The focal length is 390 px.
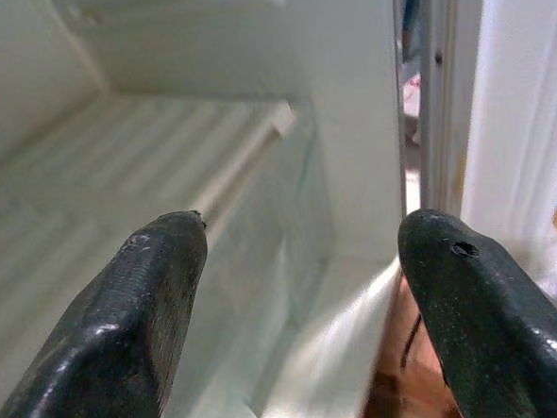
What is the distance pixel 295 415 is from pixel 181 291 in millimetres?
329

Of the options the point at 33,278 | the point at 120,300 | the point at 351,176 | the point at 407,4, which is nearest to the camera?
the point at 120,300

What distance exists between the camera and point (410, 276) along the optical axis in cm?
9.5

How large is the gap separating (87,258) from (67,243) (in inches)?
0.91

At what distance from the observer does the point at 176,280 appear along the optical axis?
3.03 inches

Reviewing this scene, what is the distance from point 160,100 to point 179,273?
11.88 inches

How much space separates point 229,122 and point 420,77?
0.530 ft

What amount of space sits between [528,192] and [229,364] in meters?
0.279

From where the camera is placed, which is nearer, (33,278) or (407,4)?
(33,278)

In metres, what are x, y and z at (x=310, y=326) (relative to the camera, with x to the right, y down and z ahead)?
(0.035, 0.129, 0.419)

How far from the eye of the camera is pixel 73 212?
0.254 m

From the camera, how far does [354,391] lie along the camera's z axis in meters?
0.367

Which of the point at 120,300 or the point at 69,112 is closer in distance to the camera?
the point at 120,300

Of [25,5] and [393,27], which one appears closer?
[393,27]

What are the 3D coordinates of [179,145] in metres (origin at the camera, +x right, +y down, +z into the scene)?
(-0.074, -0.047, 0.285)

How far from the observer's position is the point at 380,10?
286 millimetres

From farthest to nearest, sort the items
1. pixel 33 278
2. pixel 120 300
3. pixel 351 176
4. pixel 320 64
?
pixel 351 176
pixel 320 64
pixel 33 278
pixel 120 300

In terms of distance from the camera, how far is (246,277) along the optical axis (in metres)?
0.307

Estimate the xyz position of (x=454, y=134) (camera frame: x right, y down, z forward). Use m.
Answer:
(0.157, -0.067, 0.338)

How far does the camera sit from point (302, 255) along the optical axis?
404 mm

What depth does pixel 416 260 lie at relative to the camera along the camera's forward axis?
0.091 metres

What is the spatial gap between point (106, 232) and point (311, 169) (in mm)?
204

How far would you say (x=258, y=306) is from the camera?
33.5cm
